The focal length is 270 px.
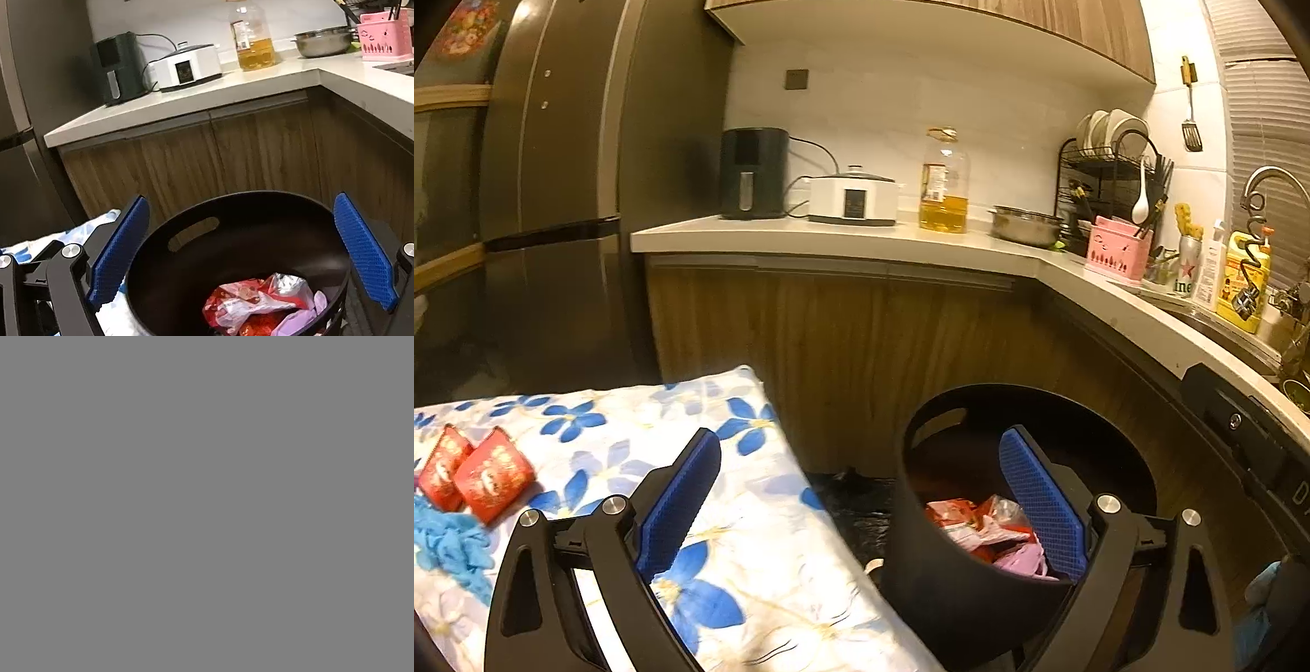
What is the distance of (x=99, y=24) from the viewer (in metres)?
1.191

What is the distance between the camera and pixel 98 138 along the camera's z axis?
85.2 centimetres

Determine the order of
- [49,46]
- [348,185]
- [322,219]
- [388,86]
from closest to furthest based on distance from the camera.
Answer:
[322,219] < [388,86] < [348,185] < [49,46]

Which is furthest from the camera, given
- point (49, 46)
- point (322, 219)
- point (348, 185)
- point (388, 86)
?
point (49, 46)

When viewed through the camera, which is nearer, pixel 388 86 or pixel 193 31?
pixel 388 86

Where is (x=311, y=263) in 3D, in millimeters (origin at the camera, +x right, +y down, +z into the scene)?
(135, 135, 327)

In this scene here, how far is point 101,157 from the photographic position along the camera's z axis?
88.1cm

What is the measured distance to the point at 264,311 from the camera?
31.5 cm

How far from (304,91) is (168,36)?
792 millimetres

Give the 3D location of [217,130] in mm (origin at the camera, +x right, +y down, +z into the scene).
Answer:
(30, -110, 778)

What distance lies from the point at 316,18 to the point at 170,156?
0.929m

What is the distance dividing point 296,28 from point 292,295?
114.9 cm

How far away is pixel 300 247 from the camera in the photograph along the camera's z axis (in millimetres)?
325

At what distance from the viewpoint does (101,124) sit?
0.814 m

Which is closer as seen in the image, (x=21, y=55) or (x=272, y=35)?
(x=21, y=55)

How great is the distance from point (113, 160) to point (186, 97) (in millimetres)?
344

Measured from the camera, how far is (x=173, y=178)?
869mm

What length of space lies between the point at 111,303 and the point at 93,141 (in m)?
0.659

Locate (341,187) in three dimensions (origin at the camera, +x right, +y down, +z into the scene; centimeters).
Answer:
(40.9, 7.2, 74.7)

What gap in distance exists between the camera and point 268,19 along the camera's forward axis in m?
1.073

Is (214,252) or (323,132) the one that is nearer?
(214,252)

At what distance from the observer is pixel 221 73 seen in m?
1.030

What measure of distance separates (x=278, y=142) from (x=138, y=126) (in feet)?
1.417
